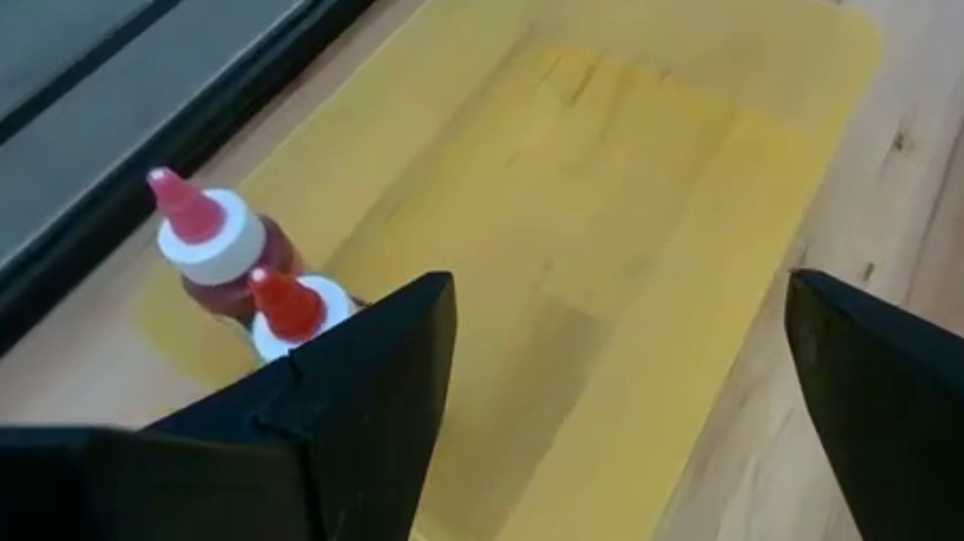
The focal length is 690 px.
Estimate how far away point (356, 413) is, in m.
0.070
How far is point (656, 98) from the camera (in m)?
0.352
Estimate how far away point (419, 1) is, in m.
0.411
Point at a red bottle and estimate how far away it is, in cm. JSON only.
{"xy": [223, 241], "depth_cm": 20.1}
